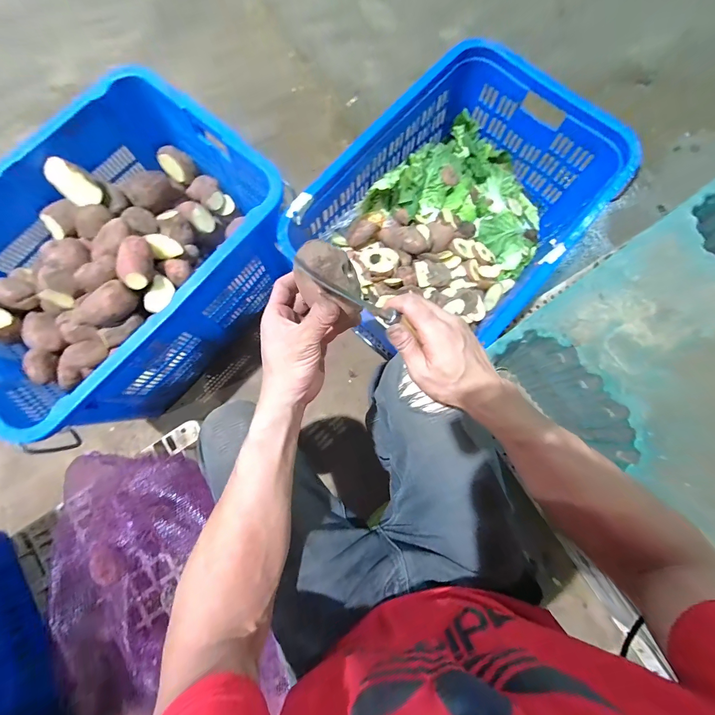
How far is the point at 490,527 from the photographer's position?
1.368ft

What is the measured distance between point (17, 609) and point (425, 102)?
131.1cm

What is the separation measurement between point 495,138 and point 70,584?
4.463ft

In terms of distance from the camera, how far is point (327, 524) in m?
0.43

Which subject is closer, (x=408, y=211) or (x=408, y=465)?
(x=408, y=465)

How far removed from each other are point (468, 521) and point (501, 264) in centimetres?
63.5

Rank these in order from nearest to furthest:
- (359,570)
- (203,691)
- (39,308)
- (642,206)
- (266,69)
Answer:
(203,691)
(359,570)
(39,308)
(642,206)
(266,69)

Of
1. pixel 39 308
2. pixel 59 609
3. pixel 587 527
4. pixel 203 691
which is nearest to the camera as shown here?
pixel 203 691

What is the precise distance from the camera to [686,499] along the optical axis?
1.404ft

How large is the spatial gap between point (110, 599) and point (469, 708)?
28.76 inches

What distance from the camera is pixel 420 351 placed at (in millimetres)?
331

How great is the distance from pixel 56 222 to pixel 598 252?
1383mm

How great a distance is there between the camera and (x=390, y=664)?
0.904 feet

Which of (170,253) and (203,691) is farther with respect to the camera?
(170,253)

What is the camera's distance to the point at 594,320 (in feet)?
1.58

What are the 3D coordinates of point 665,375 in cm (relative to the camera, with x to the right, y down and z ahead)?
(44.4, 2.6, 46.6)

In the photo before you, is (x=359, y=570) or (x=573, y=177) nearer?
(x=359, y=570)

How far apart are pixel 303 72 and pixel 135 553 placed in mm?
1435

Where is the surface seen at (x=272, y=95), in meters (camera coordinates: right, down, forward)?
(-0.296, -0.909, 1.119)

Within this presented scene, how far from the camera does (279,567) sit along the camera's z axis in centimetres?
33.5

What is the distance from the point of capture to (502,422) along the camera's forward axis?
322 mm

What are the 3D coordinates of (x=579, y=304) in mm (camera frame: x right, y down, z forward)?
(332, -79, 482)

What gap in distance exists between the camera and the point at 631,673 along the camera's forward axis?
0.23 meters
